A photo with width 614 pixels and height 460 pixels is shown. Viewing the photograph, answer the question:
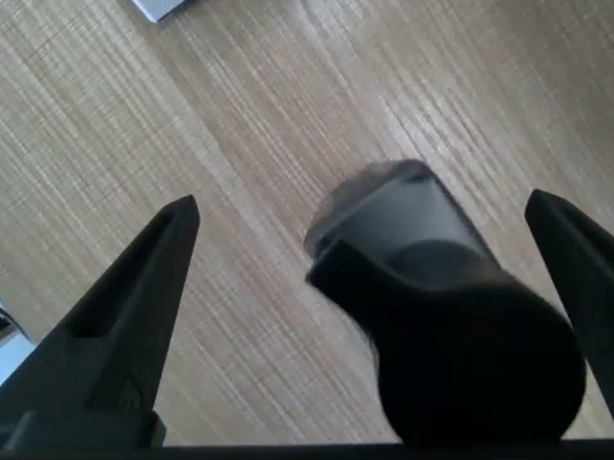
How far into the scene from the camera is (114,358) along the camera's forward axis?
0.074 metres

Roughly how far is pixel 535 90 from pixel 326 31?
9.0 centimetres

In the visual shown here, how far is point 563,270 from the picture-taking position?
10.1 centimetres

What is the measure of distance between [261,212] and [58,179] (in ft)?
0.290

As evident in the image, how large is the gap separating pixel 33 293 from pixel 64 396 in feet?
0.492

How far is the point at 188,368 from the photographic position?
0.190 meters

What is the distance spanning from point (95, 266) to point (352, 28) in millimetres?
150

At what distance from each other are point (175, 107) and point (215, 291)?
0.263 ft

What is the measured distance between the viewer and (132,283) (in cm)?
9.0

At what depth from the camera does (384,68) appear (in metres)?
0.171

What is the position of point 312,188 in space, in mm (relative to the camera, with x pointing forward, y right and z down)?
(178, 3, -18)

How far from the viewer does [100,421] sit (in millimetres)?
62

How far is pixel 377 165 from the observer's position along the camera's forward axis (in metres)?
0.175

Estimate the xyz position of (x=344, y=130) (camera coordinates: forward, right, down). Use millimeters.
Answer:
(175, 16, -42)

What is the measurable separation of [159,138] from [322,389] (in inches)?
5.15

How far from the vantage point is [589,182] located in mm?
172

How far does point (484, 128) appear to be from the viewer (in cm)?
17.1

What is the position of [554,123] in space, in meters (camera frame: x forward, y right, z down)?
(0.170, 0.104, -0.045)
